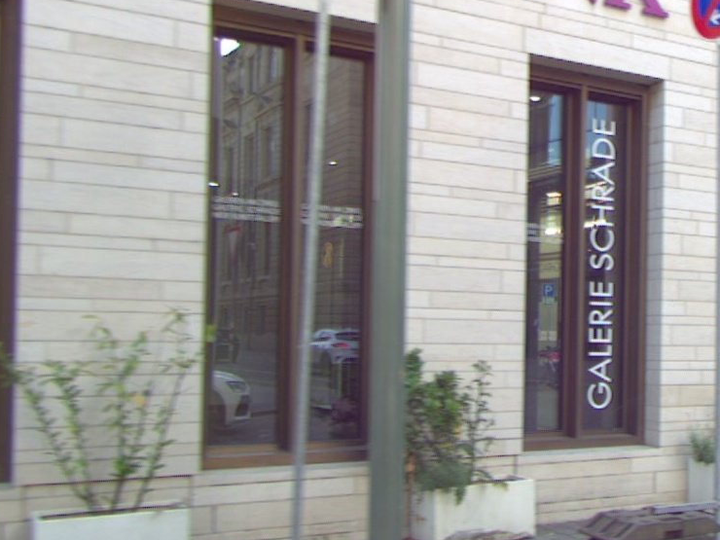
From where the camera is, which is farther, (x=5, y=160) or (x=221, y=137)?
(x=221, y=137)

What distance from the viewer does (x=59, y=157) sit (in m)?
6.32

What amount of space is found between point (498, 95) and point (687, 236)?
2.09 m

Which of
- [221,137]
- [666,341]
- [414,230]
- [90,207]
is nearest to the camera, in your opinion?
[90,207]

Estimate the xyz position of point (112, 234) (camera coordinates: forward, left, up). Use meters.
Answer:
(6.35, 1.48, 0.21)

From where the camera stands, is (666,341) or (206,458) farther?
(666,341)

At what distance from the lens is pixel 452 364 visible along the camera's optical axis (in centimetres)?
716

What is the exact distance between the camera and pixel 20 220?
6.17 m

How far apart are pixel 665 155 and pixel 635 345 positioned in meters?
1.60

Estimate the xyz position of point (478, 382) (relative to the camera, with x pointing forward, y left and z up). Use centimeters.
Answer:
(714, -89, -81)

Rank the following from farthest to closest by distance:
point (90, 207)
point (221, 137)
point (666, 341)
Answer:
point (221, 137) → point (666, 341) → point (90, 207)

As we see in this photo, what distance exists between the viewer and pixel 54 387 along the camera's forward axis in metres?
6.09

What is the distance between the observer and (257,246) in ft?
65.0

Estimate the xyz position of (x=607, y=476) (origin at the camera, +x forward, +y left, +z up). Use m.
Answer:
(7.57, -2.01, -1.62)

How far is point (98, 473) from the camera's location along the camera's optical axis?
6.26 meters

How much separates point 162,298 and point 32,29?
5.54 ft

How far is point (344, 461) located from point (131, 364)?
161 cm

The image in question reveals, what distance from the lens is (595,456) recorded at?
751cm

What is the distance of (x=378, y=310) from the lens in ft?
16.0

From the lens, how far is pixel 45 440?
6.13 metres

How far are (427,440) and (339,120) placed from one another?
5.12 m

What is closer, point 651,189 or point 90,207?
point 90,207

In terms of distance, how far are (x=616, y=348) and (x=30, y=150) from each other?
15.5 feet
